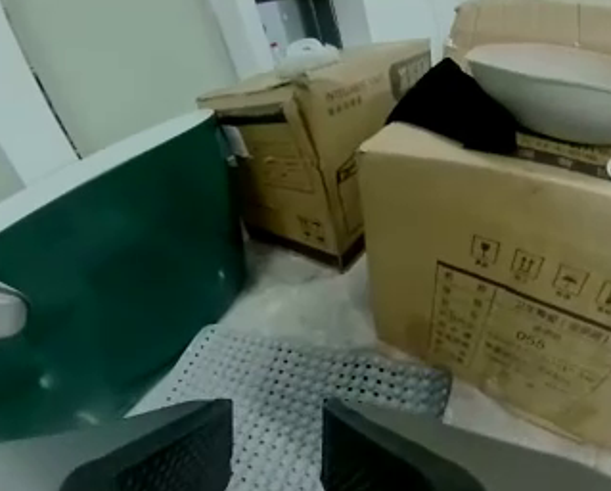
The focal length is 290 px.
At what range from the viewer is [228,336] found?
745 millimetres

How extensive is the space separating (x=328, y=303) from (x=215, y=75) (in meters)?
1.05

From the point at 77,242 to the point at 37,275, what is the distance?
9.0 centimetres

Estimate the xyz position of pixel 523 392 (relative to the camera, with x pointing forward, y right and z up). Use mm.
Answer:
(408, 382, -245)

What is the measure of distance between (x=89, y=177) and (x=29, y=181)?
0.65 meters

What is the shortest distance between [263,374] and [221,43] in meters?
1.29

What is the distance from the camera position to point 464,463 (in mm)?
52

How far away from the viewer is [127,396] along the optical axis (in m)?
0.59

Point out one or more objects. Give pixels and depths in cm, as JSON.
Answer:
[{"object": "mat", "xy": [294, 397], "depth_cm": 57.6}]

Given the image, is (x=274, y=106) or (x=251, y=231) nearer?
(x=274, y=106)

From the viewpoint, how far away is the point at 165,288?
24.11 inches

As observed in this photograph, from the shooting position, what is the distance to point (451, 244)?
1.194ft

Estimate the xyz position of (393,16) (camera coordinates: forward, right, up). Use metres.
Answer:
(1.579, 0.586, 1.460)

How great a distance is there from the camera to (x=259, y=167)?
797 millimetres

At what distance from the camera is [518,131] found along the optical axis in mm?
329

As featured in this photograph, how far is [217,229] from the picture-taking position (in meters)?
0.70

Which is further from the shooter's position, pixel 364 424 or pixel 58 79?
pixel 58 79

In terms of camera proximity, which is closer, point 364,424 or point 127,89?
point 364,424
